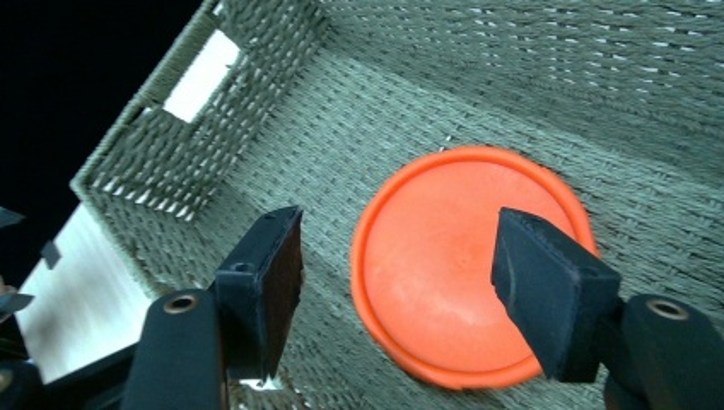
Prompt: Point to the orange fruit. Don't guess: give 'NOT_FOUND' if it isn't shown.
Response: NOT_FOUND

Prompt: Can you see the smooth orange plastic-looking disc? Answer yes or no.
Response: Yes.

